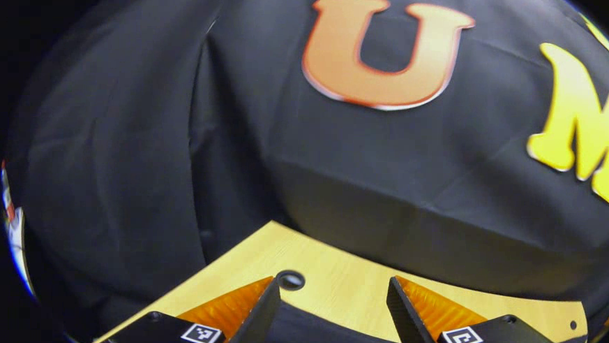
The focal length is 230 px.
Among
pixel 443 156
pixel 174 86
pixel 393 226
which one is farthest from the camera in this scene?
pixel 174 86

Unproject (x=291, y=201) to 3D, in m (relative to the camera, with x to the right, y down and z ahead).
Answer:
(-0.021, 0.055, 0.359)

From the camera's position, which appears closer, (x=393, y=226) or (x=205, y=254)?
(x=393, y=226)

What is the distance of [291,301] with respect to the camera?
21.0 cm

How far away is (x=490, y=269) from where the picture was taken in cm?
21.2

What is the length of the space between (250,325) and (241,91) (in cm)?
33.2

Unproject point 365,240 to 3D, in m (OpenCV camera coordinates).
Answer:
(0.090, 0.117, 0.308)

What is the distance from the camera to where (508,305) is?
182 mm

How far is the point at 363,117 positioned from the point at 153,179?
0.48 metres

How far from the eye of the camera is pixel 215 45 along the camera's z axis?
0.33m

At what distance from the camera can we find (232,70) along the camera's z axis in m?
0.32

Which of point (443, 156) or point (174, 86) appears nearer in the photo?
point (443, 156)

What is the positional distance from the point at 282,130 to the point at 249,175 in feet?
0.60

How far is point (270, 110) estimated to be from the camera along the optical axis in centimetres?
29.7

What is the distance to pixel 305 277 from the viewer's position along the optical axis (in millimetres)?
251

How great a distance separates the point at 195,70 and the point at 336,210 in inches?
17.85

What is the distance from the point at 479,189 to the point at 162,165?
59.4 cm

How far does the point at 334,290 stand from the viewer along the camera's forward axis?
0.23 meters

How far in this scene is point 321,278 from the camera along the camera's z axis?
254 millimetres

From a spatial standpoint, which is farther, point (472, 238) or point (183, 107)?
point (183, 107)

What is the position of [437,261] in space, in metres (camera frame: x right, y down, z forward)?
(0.190, 0.146, 0.256)

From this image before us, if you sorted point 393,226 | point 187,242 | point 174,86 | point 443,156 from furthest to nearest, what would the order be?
point 187,242
point 174,86
point 393,226
point 443,156

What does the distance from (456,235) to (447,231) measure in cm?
1.5
